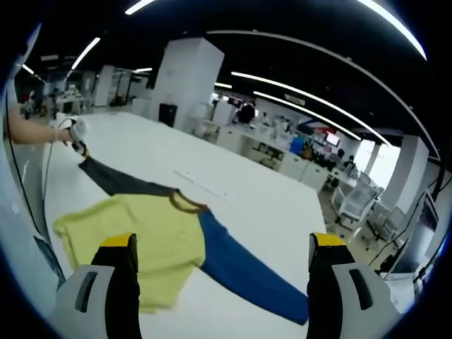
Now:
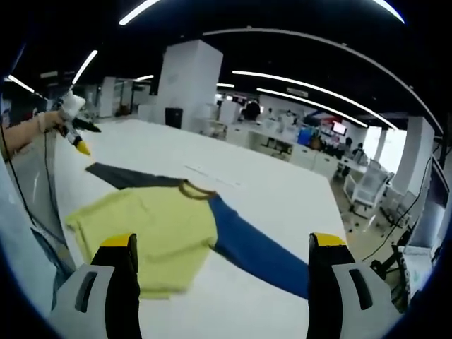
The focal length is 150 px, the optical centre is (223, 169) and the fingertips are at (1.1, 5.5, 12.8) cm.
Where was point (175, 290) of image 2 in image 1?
[161, 307]
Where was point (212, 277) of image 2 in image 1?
[198, 295]
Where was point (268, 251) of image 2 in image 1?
[256, 272]
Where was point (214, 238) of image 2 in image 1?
[202, 257]
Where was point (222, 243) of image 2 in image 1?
[210, 263]
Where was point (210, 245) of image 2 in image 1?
[197, 264]
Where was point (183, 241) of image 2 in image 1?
[171, 257]
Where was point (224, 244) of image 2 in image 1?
[212, 263]
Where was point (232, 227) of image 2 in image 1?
[221, 245]
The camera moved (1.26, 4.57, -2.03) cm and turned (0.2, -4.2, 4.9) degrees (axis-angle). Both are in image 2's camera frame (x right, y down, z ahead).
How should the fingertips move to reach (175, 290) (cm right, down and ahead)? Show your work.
In image 1: (161, 307)
Lens distortion: too large to triangulate
Estimated depth ~ 19.0 cm
Right of the camera ~ -8.4 cm
Down from the camera ~ 21.5 cm
From the fingertips = (right, down, depth) - fingertips = (-8.4, 21.5, 19.0) - (1.1, 5.5, 12.8) = (-9.5, 16.0, 6.2) cm
Between the fingers? no
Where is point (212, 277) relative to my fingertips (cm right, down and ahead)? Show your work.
In image 1: (198, 295)
Lens distortion: too large to triangulate
Estimated depth ~ 23.6 cm
Right of the camera ~ -2.1 cm
Down from the camera ~ 20.9 cm
From the fingertips = (right, down, depth) - fingertips = (-2.1, 20.9, 23.6) - (1.1, 5.5, 12.8) = (-3.2, 15.4, 10.8) cm
Between the fingers? no
